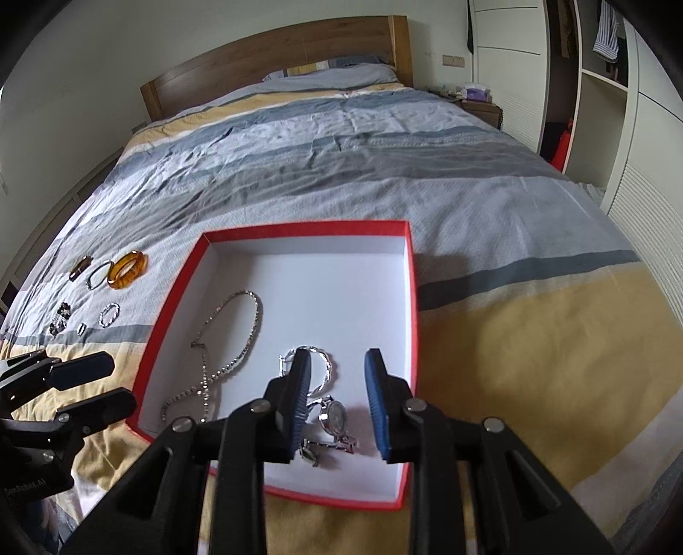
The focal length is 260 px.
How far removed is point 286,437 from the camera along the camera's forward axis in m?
0.068

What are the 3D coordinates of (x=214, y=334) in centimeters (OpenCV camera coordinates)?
(-11.1, 4.2, 21.3)

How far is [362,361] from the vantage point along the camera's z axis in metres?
0.183

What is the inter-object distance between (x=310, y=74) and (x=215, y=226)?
133.3 cm

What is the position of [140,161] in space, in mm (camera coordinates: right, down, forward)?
(-940, -599, 875)

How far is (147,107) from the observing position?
3.891ft

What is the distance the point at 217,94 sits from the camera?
48.85 inches

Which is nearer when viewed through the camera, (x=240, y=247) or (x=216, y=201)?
(x=240, y=247)

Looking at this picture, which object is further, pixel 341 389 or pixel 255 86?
pixel 255 86

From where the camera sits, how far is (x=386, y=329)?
0.195 m

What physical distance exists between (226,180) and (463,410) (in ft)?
1.628

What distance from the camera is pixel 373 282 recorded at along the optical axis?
0.221 metres

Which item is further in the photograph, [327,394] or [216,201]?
[216,201]

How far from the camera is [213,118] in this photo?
1.013 meters

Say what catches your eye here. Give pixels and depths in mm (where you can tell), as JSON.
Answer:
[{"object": "silver chain necklace", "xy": [230, 358]}, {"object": "wooden headboard", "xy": [273, 55]}, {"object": "amber bangle", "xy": [127, 270]}, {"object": "white wardrobe", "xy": [640, 127]}, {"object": "silver watch", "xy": [335, 420], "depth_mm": 150}, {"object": "tissue box", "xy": [477, 96], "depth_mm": 1140}]

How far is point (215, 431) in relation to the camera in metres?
0.066

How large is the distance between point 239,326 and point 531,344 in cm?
24.1

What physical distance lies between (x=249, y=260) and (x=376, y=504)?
24.0 cm
